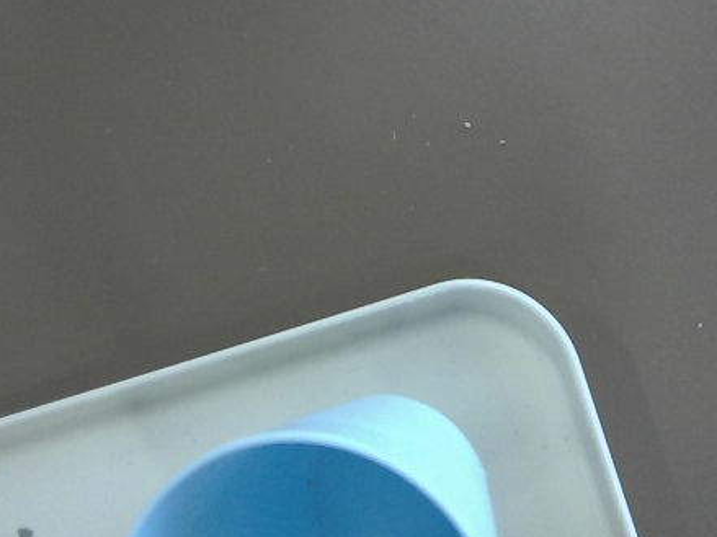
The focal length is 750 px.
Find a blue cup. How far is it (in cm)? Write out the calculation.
Position in the image: (366, 492)
Opposite edges: (167, 488), (487, 488)
Size in pixels = 487 - 167 = 320 px
Real size: about 9.2 cm
Depth = focal length * real size / size in pixels = 750 * 9.2 / 320 = 21.6 cm
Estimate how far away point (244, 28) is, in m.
0.265
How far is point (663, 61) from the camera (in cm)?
24.7
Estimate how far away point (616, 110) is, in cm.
24.7
